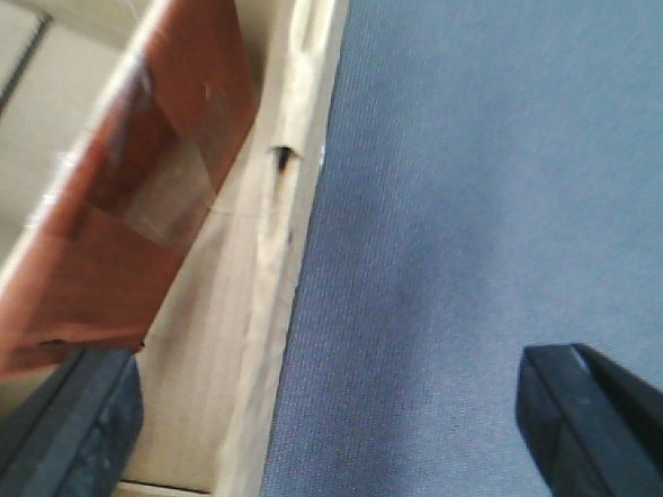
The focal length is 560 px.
Operator: Estimate the camera's range to the point at column 610, row 1. Reply in plain English.
Robot: The distance between the lens and the point at column 610, row 1 is 330 mm.
Operator: Quick sanity check: the point at column 336, row 409 more than 400 mm out from the camera?
Robot: No.
Operator: Can you tell how far the point at column 476, row 44 is from the camera? Reply in plain English.
Robot: The distance from the camera to the point at column 476, row 44 is 326 mm.
Operator: ok so the point at column 635, row 490 and the point at column 164, row 285, which one is further away from the camera in this shot
Reply in plain English.
Robot: Out of the point at column 635, row 490 and the point at column 164, row 285, the one further from the camera is the point at column 164, row 285.
Operator: Guess how far the point at column 29, row 452 is from the lens. Reply in plain English.
Robot: The point at column 29, row 452 lies at roughly 78 mm from the camera.
Operator: The point at column 610, row 1 from the point at column 29, row 452, distance? Reply in plain English.
Robot: The point at column 610, row 1 and the point at column 29, row 452 are 370 mm apart.
Operator: distance from camera to the point at column 561, row 93? Reply in plain English.
Robot: The distance from the camera to the point at column 561, row 93 is 321 mm.
